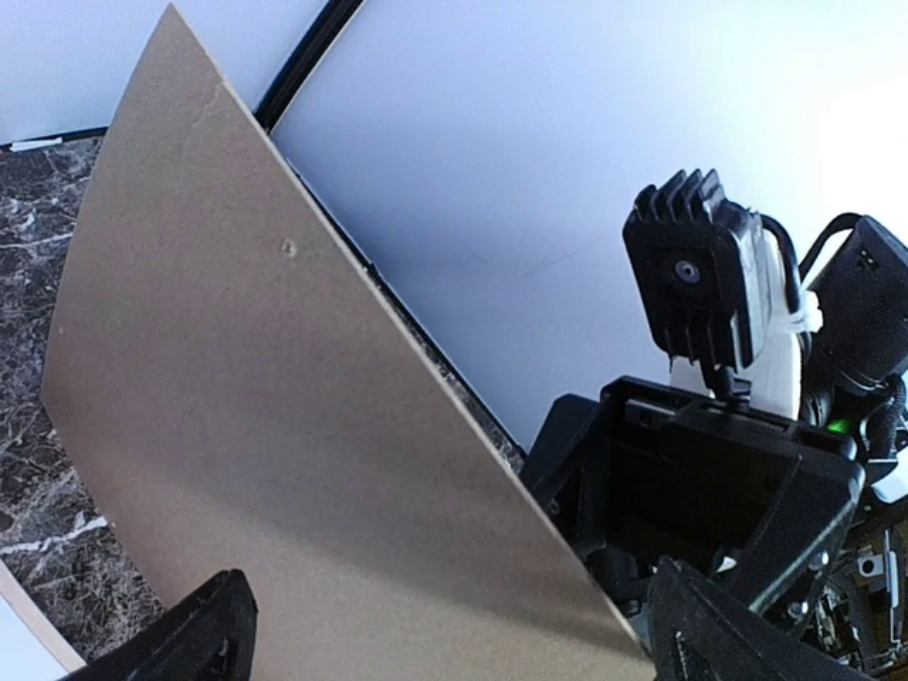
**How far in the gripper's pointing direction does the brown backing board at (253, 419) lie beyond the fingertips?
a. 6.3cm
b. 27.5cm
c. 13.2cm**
a

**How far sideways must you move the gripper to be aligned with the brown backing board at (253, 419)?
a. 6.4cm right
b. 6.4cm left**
b

